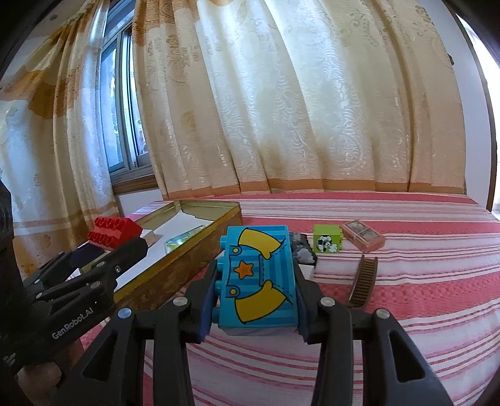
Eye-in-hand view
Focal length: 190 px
Q: Camera-to-green cube at (327, 236) range (inches)?
A: 9.7 inches
Q: How broad is the blue toy brick at (257, 294) (inches)?
A: 1.5 inches
Q: In this picture, how far from the camera is the blue toy brick at (257, 294) (inches)?
A: 3.5 inches
